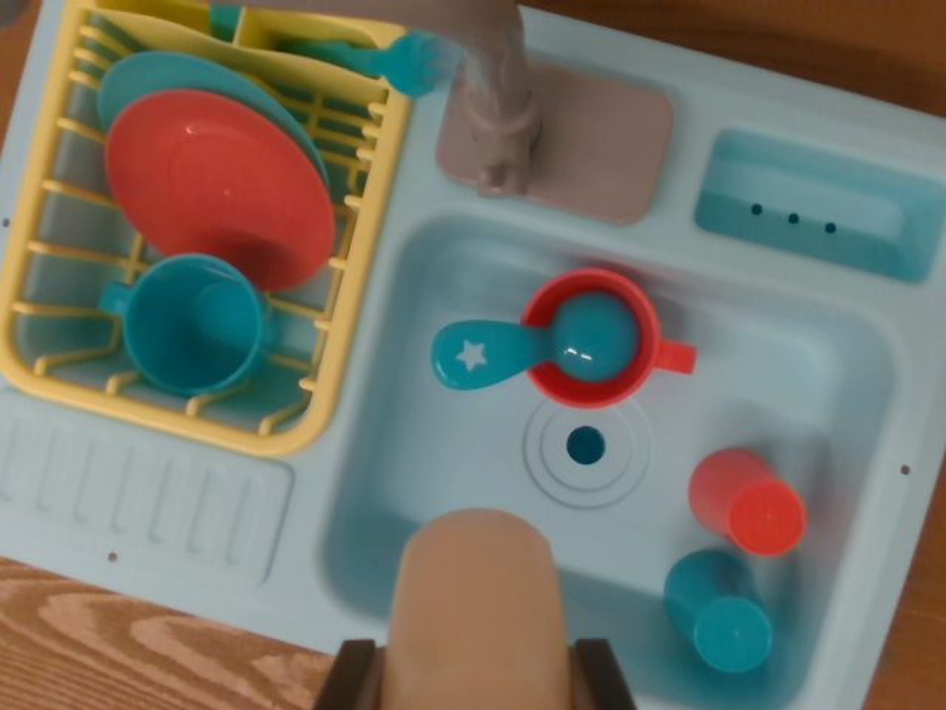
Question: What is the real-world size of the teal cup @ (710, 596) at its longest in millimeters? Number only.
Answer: 59

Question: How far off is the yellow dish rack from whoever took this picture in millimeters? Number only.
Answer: 382

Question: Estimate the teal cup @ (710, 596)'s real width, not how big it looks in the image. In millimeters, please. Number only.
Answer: 34

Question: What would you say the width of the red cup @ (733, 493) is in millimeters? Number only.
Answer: 34

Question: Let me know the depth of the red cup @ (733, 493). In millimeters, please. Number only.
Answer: 366

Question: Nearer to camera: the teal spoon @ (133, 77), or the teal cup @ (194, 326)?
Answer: teal spoon

